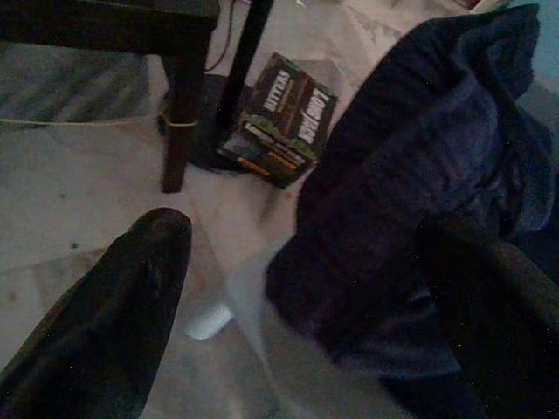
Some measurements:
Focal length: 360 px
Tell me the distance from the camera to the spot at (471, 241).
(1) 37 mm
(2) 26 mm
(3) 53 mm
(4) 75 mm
(4)
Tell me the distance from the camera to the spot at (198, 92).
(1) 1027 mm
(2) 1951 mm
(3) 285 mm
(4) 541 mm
(4)
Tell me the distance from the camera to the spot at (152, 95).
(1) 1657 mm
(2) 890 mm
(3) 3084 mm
(2)
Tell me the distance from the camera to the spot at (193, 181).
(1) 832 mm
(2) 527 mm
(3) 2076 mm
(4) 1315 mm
(1)
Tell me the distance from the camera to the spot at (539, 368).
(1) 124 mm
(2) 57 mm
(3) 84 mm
(2)
